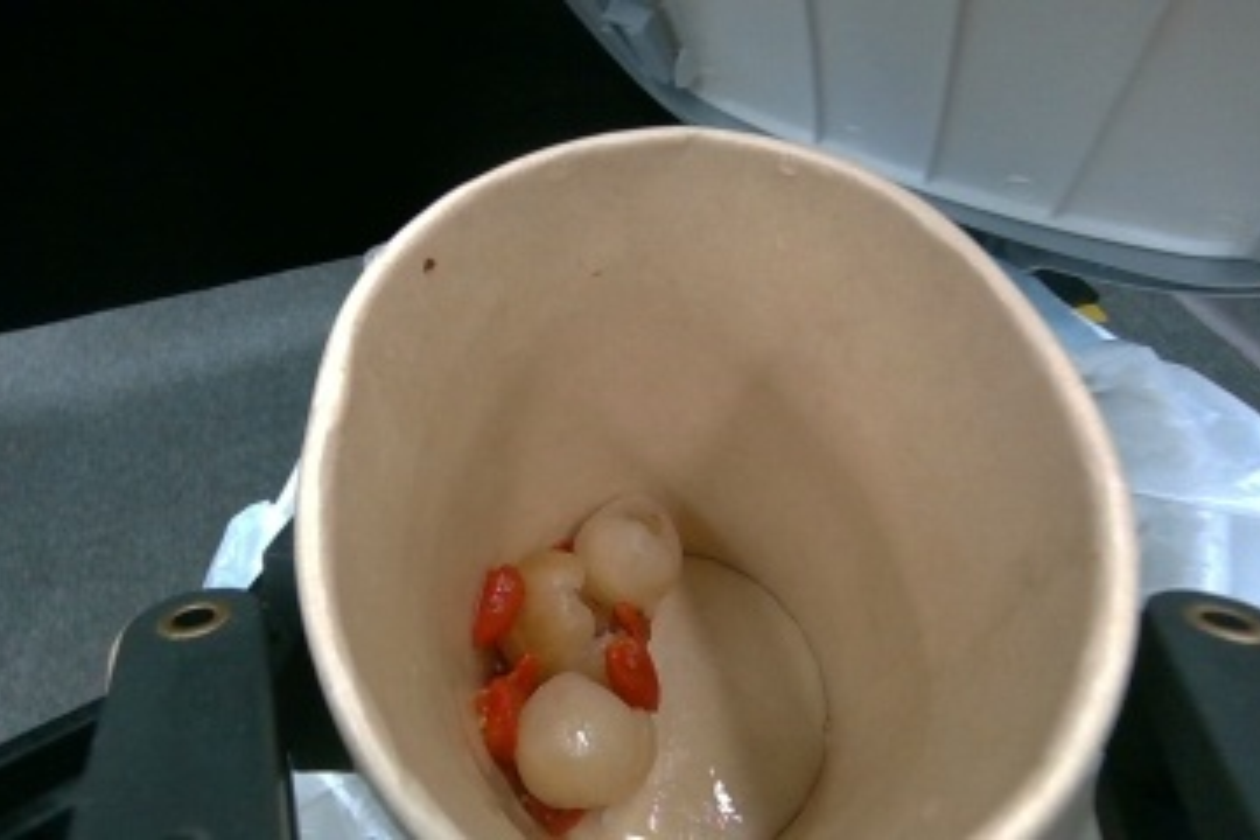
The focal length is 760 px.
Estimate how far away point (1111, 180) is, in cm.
16.9
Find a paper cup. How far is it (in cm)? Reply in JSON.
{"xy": [680, 316], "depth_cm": 11.6}
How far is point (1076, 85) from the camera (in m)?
0.152
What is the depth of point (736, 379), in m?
0.125
